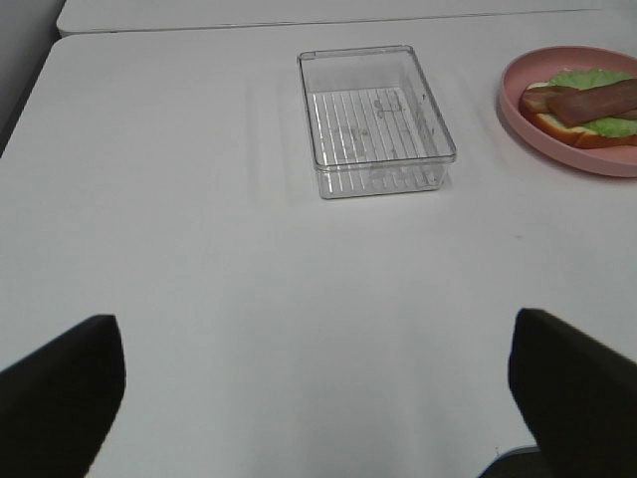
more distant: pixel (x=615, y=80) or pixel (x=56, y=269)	pixel (x=615, y=80)
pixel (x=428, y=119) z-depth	20.3 inches
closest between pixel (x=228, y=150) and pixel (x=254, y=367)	pixel (x=254, y=367)
